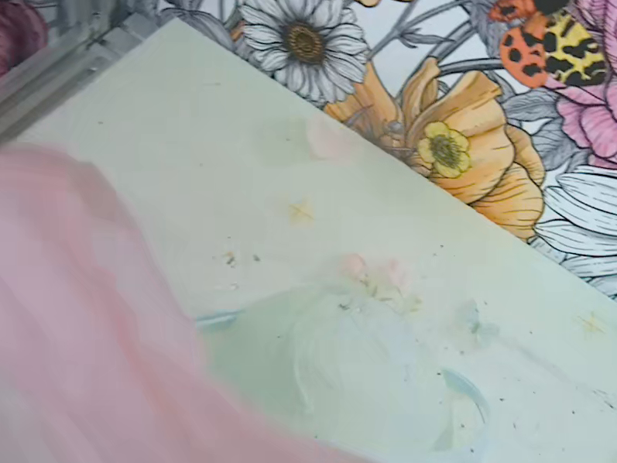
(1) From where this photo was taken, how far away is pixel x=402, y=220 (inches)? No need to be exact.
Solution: I'd say 20in.
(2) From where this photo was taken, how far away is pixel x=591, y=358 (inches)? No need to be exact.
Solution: I'd say 19in.
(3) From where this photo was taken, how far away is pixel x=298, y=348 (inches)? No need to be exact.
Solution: I'd say 16in.
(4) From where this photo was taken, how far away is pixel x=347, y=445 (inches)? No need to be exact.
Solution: I'd say 15in.
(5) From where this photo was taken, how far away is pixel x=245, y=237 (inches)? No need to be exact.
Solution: I'd say 18in.
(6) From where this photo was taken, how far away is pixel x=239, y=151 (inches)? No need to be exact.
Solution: I'd say 20in.
